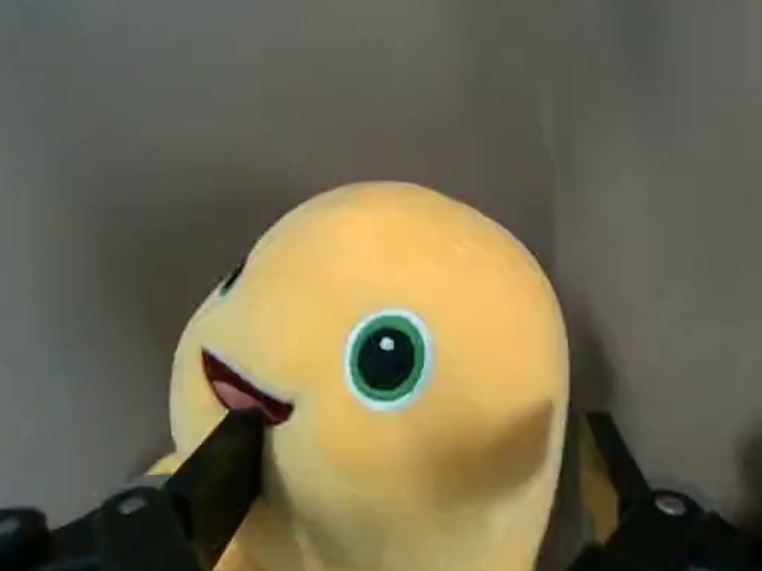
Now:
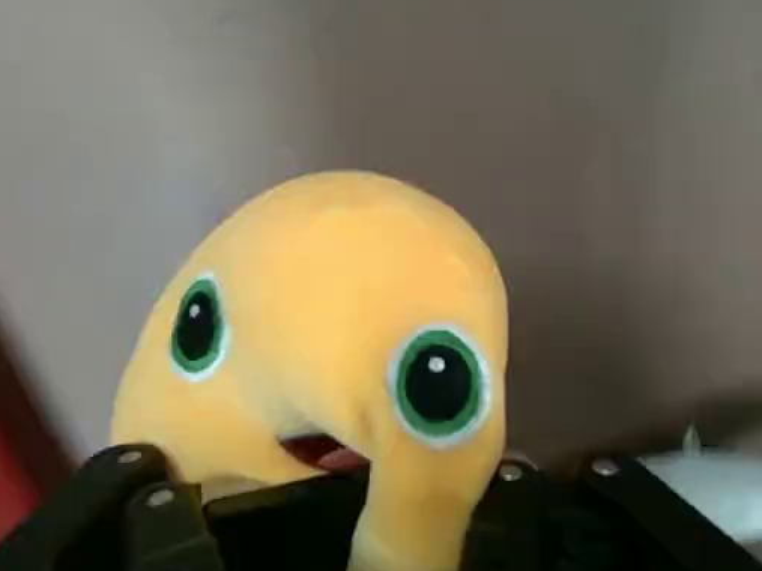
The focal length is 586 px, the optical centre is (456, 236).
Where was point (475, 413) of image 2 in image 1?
moved
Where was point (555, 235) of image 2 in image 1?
hidden
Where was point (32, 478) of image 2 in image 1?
out of view
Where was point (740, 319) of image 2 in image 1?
hidden
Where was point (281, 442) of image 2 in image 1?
moved
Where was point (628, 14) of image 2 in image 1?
[410, 127]
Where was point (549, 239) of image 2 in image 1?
hidden
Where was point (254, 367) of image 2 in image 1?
moved
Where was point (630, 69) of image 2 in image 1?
hidden
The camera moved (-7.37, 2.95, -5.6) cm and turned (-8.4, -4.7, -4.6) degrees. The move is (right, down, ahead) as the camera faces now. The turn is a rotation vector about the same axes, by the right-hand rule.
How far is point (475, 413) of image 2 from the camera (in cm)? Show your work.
Match in image 1: it moved, so can't triangulate
Depth by eye: about 9.6 cm
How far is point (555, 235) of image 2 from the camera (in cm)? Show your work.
Match in image 1: hidden, so can't triangulate
Depth by eye: about 29.7 cm
